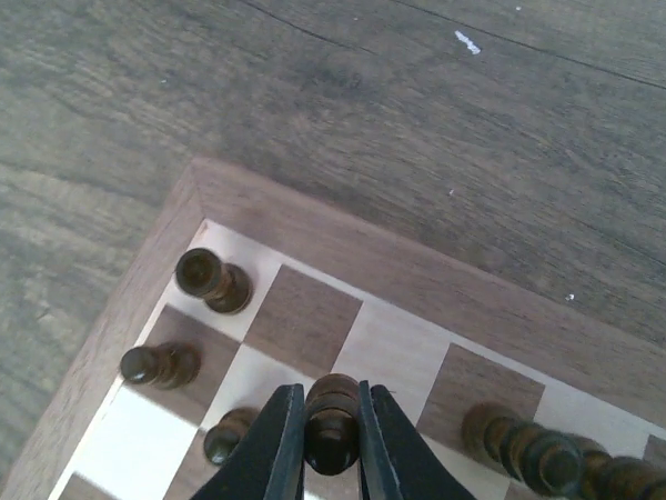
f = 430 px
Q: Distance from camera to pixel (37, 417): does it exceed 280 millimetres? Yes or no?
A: No
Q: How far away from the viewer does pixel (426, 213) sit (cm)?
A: 17.6
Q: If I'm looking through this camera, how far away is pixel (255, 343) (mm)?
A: 142
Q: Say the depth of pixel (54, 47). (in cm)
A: 21.3
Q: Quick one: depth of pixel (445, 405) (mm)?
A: 133
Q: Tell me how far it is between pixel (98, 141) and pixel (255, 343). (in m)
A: 0.128
